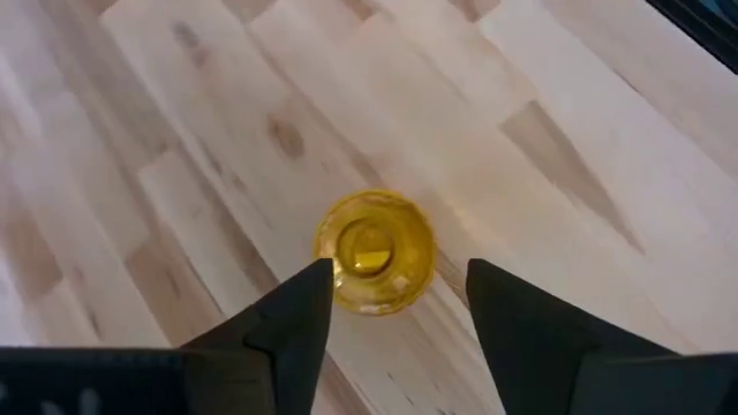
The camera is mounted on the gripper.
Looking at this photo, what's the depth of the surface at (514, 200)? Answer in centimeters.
24.3 cm
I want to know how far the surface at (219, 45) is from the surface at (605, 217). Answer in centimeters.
30.8 cm
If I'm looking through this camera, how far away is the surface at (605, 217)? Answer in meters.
0.234 m
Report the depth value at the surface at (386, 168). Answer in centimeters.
25.9 cm
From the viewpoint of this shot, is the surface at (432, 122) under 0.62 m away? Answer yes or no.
yes
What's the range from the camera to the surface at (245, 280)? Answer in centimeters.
25.9 cm
